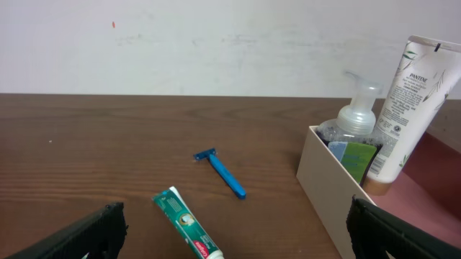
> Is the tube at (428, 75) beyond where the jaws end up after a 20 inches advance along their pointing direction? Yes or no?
no
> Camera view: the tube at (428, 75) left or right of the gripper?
right
